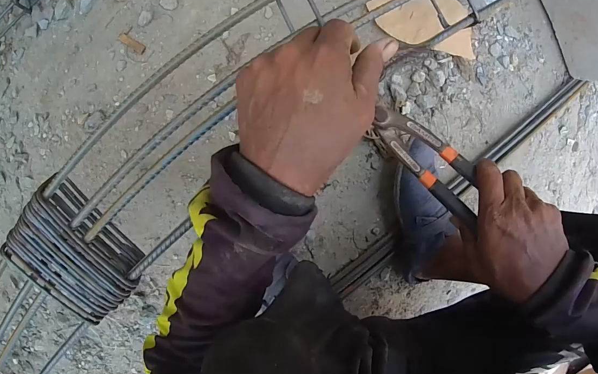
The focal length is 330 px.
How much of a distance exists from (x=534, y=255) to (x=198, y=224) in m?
0.257

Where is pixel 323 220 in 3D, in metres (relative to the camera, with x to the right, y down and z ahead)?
(0.040, 0.056, 0.557)

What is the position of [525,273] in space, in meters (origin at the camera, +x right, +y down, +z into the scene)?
(0.177, 0.072, 0.215)

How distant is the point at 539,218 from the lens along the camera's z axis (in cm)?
21.7

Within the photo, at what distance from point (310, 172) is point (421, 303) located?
575mm

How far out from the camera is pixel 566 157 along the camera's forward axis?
26.80 inches

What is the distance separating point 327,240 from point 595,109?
0.880m

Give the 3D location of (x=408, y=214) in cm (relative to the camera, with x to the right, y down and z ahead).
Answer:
(17.6, 4.5, 51.6)

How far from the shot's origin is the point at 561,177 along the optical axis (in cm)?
69.3

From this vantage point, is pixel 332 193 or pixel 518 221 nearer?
pixel 518 221

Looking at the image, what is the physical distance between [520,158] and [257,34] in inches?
24.08

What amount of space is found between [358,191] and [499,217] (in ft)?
1.115

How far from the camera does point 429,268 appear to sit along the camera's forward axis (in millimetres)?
553

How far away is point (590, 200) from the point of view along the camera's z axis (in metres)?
0.758

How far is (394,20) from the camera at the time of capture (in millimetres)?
503

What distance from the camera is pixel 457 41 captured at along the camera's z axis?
1.742 ft

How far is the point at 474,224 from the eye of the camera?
0.260 meters

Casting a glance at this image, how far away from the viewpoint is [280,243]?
0.207 metres

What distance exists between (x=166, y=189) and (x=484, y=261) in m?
0.440
